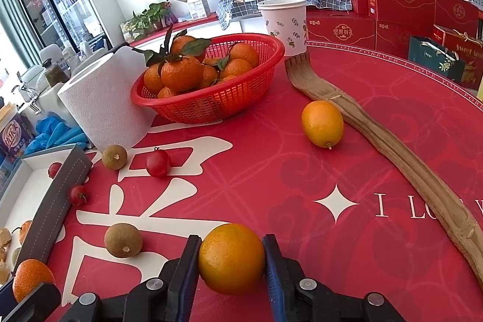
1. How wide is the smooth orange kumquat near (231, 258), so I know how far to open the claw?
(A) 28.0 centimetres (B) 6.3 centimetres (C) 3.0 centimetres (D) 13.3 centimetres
(C) 3.0 centimetres
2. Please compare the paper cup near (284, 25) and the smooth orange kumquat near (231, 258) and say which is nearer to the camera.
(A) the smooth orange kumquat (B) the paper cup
(A) the smooth orange kumquat
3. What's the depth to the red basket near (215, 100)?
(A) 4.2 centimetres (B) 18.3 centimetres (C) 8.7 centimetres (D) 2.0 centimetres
(B) 18.3 centimetres
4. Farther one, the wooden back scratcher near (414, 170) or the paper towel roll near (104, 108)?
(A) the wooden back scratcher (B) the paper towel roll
(B) the paper towel roll
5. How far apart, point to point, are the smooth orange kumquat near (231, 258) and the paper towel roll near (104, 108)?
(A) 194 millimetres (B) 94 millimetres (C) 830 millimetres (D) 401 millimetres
(A) 194 millimetres
